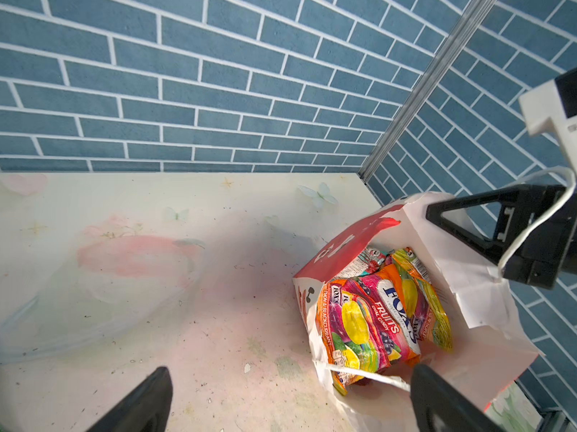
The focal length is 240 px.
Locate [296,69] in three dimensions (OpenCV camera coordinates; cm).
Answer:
(1.5, -27.6, 51.6)

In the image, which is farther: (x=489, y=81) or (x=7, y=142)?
(x=489, y=81)

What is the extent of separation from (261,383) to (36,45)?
52.2 centimetres

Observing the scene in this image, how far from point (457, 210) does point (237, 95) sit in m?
0.43

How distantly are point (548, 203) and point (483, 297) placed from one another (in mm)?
103

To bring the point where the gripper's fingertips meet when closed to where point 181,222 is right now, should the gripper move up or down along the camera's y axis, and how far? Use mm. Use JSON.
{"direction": "up", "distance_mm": 45}

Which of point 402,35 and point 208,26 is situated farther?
point 402,35

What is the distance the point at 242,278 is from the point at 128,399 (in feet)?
1.18

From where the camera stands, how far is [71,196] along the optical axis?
0.41 m

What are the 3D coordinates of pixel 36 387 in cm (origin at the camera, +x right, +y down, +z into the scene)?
(-27.6, 17.4, 25.1)

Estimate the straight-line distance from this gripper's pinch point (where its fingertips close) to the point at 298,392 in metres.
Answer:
0.31

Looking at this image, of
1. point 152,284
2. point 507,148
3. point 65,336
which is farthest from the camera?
point 507,148

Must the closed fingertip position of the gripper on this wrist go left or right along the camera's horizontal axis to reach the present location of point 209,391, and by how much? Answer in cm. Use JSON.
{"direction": "left", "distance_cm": 10.3}

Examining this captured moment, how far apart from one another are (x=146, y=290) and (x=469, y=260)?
418mm

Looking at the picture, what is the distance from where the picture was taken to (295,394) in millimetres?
338

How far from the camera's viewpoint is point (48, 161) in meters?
0.43

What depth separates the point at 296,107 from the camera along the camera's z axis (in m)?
0.58

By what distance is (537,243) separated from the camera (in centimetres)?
18.6

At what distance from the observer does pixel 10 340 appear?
269 millimetres

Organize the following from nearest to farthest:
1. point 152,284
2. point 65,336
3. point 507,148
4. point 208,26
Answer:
1. point 65,336
2. point 152,284
3. point 208,26
4. point 507,148

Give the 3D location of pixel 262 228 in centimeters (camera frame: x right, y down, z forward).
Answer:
(-5.6, 2.8, 51.6)

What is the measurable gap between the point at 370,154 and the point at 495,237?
65.3 cm

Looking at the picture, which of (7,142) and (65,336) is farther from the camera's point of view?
(7,142)

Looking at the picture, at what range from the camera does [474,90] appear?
2.002ft

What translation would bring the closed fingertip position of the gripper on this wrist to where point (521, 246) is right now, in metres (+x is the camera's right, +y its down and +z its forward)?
(0.188, -0.035, 0.104)

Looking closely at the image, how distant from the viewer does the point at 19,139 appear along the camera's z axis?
1.291 ft

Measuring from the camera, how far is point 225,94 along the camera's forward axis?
48.7cm
